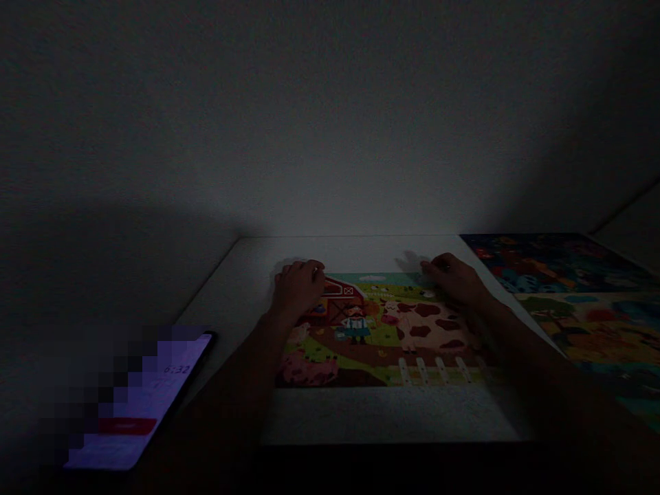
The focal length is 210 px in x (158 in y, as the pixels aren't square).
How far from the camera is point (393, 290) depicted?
1.252ft

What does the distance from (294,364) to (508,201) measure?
0.668 meters

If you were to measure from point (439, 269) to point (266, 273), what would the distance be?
335 millimetres

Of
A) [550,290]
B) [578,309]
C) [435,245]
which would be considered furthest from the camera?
[435,245]

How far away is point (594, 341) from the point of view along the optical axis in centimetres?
27.5

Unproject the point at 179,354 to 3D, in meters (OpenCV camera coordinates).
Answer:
(-0.196, 0.187, 0.297)

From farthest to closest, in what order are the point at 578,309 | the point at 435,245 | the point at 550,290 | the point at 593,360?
the point at 435,245, the point at 550,290, the point at 578,309, the point at 593,360

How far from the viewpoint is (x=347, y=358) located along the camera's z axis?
0.940 ft

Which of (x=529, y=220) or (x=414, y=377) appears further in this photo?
(x=529, y=220)

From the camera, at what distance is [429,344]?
0.958 ft

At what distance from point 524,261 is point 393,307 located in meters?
0.338

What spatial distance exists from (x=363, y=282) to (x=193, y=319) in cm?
29.8

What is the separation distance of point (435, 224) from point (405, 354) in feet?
1.382

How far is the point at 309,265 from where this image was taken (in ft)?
1.278

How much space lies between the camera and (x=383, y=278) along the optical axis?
1.347 ft

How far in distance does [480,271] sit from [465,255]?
0.205 feet

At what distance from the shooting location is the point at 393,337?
0.305m

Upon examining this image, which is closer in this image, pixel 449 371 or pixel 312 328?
pixel 449 371

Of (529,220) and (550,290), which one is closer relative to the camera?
(550,290)

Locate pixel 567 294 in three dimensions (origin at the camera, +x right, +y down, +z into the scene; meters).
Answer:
(0.430, 0.113, 0.350)

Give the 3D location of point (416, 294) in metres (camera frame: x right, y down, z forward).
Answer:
(0.157, 0.113, 0.370)

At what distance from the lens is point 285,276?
14.92 inches

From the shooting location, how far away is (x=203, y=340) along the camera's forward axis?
317 millimetres
